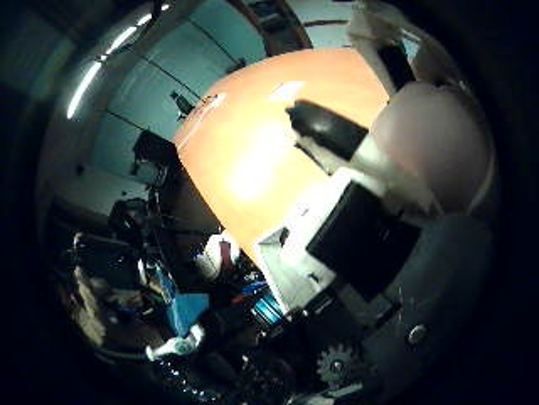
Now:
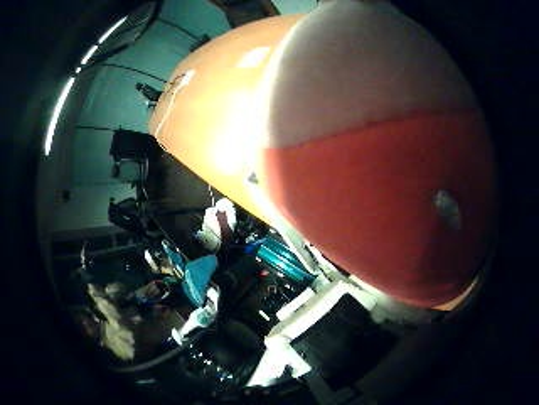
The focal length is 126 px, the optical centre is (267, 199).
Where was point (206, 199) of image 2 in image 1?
[213, 227]
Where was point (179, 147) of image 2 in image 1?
[196, 170]
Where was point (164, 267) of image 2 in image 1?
[153, 283]
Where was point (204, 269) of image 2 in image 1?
[192, 306]
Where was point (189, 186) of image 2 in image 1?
[201, 205]
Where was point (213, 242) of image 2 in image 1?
[210, 269]
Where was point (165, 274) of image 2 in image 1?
[153, 290]
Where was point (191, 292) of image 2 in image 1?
[174, 320]
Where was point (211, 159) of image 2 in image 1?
[225, 193]
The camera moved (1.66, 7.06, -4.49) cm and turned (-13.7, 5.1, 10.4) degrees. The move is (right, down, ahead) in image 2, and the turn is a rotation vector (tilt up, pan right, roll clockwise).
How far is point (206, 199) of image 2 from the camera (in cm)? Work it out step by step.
In image 1: (213, 227)
Lens distortion: small
With the camera's turn undone = (213, 227) rotated by (13.7, -5.1, -10.4) degrees = (205, 207)
Shift in y = 207 - 199 = 8 px, too small to triangulate
Estimated depth ~ 174.5 cm
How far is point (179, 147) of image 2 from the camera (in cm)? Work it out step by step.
In image 1: (196, 170)
Lens distortion: too large to triangulate
Estimated depth ~ 68.6 cm
